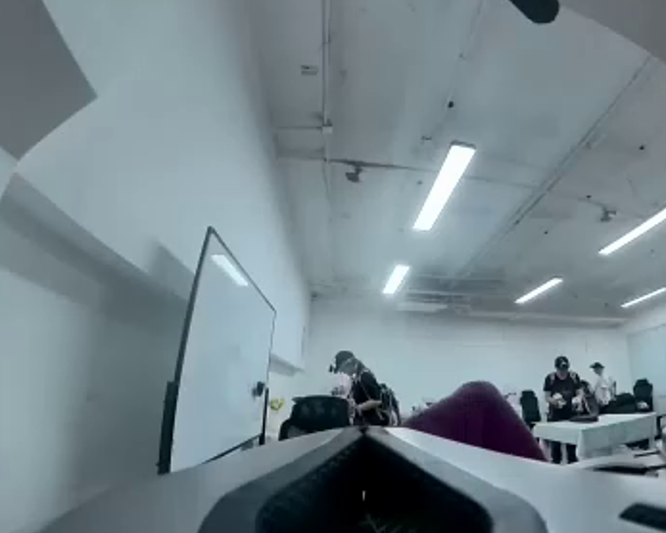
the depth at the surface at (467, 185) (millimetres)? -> That's 2758 mm.
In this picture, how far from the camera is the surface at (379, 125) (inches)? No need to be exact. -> The camera is 89 in from the surface at (379, 125).
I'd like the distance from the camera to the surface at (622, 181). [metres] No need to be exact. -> Looks like 2.25 m.
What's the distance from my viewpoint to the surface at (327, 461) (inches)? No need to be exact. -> Roughly 3 in.
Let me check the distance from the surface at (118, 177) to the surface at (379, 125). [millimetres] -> Approximately 2032 mm.
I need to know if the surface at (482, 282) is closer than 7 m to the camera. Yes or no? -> yes
